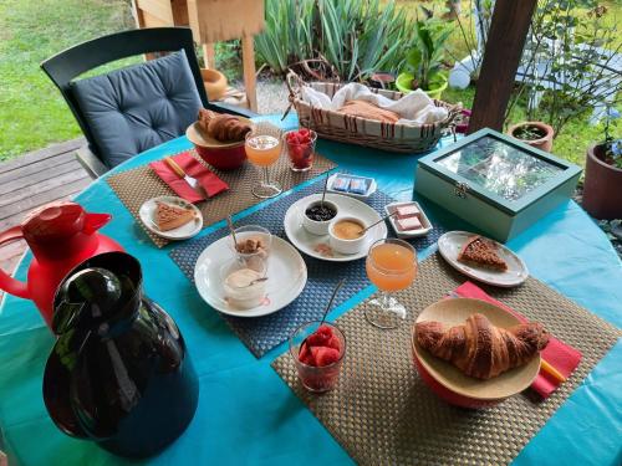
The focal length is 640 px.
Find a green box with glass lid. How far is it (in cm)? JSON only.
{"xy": [495, 182], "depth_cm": 114.8}
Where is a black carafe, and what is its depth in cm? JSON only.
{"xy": [116, 362], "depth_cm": 71.0}
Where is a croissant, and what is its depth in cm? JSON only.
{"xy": [483, 344], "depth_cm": 80.4}
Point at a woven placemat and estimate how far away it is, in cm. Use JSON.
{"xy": [316, 274], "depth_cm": 104.0}
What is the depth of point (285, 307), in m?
0.98
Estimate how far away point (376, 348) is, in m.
0.92
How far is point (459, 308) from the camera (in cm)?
89.4
